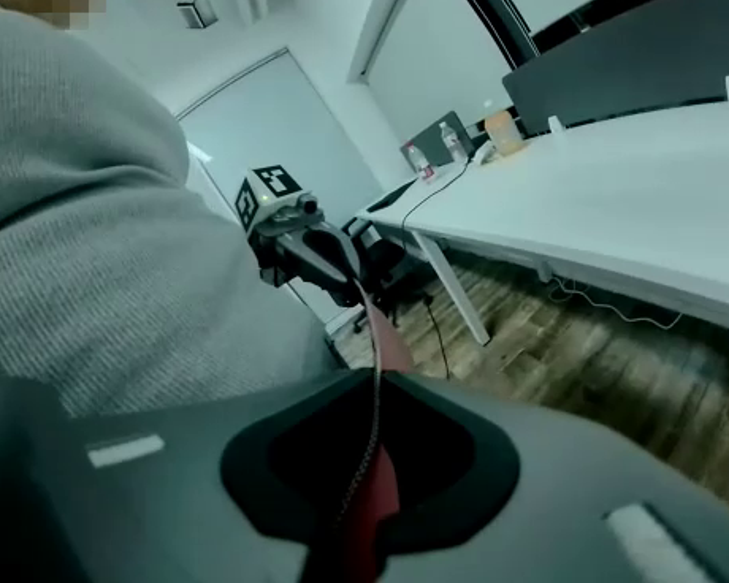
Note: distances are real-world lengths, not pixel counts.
<question>Compute the norm of the vector from the spot at (260, 157) to the spot at (547, 300). Answer in a sentence.</question>
<answer>As the crow flies, the spot at (260, 157) to the spot at (547, 300) is 2.20 meters.</answer>
<question>Tell me the distance between the camera and the spot at (460, 262). Tell me briefly.</question>
<answer>The spot at (460, 262) is at a depth of 1.78 meters.</answer>
<question>If I'm looking through this camera, how far away is the spot at (401, 320)? Answer in a sentence.</question>
<answer>Judging by eye, the spot at (401, 320) is 1.67 meters from the camera.</answer>
